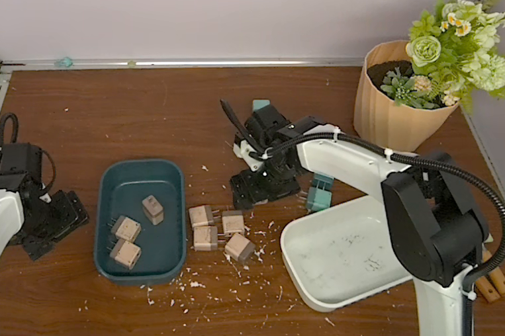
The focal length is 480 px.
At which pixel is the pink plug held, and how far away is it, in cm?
(126, 227), 91.6 cm
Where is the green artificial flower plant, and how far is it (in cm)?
(451, 50), 87.1 cm
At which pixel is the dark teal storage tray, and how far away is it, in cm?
(124, 185), 99.5 cm
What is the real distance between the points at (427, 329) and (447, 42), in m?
0.508
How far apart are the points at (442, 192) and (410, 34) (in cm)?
36.8
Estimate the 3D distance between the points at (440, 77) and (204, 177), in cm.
49.3
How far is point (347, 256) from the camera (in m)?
0.909
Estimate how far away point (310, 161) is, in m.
0.706
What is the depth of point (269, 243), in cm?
92.6
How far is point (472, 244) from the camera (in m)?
0.551
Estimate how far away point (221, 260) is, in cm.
90.4
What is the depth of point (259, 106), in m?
0.826
